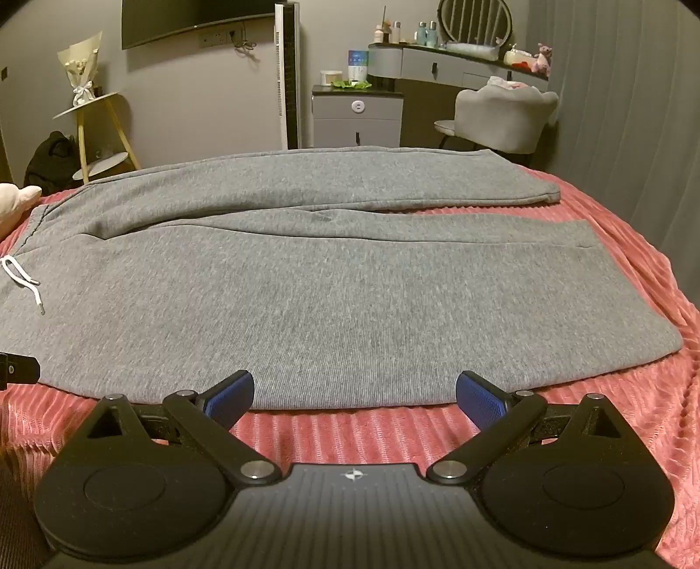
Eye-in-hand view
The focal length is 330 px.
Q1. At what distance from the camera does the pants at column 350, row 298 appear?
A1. 27.4 centimeters

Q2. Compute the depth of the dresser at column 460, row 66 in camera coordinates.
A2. 113.8 centimeters

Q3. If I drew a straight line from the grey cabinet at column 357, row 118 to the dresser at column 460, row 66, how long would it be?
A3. 53.7 centimeters

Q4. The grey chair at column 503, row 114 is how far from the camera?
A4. 107.2 centimeters

